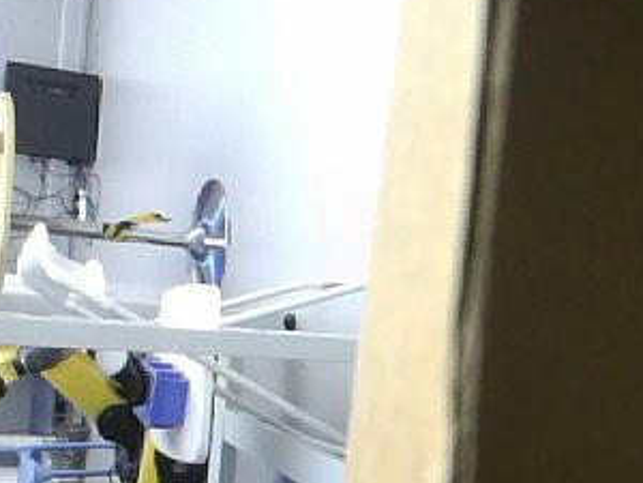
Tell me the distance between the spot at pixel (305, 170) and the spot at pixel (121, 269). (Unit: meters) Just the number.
1.59
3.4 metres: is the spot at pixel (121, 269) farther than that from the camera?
yes
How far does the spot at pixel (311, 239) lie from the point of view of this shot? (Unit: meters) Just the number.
3.38
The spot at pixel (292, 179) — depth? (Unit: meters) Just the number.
3.55
